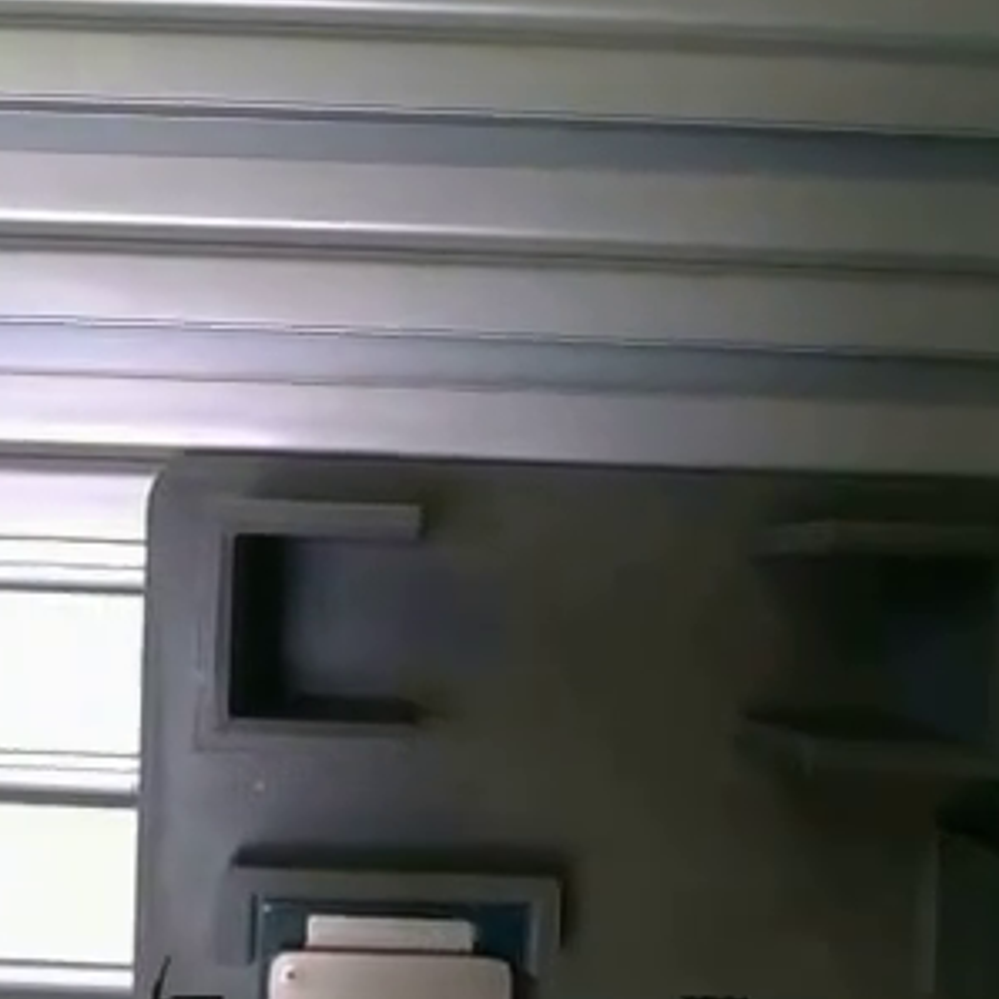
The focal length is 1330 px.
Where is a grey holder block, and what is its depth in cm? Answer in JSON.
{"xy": [906, 678], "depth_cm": 23.3}
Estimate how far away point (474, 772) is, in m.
0.238
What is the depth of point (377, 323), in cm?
24.1
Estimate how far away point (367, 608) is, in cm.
23.7
